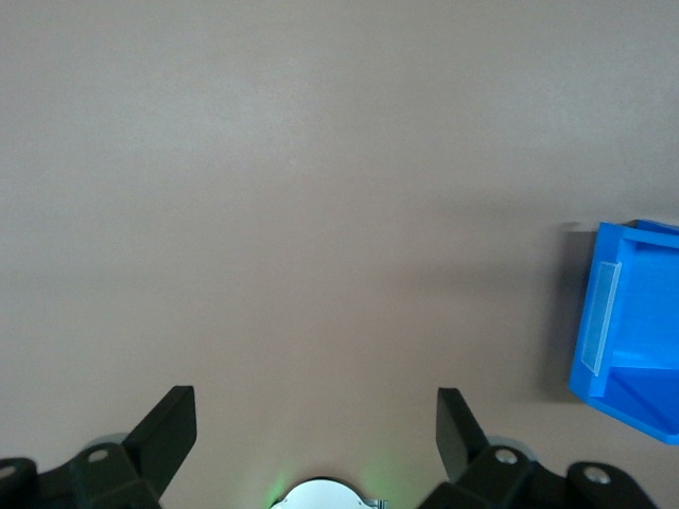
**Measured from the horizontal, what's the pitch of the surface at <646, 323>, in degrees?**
Approx. 0 degrees

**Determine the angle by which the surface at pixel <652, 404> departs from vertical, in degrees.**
Approx. 4 degrees

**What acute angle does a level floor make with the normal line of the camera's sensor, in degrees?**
Approx. 76 degrees

